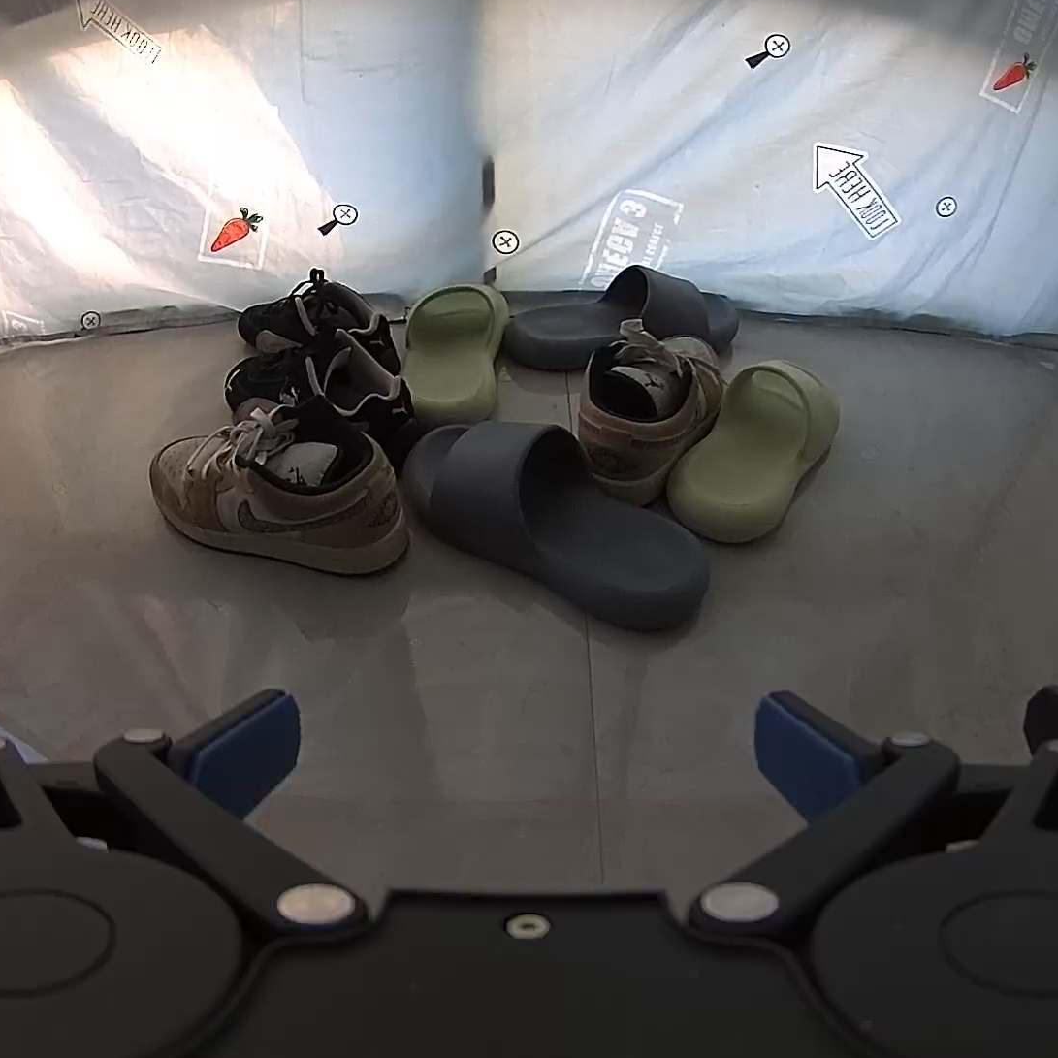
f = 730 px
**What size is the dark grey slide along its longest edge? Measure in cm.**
Roughly 25.8 centimeters.

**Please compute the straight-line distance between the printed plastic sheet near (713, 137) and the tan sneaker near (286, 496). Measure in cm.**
approx 57.0 centimeters

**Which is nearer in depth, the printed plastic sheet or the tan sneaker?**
The tan sneaker is nearer the lens.

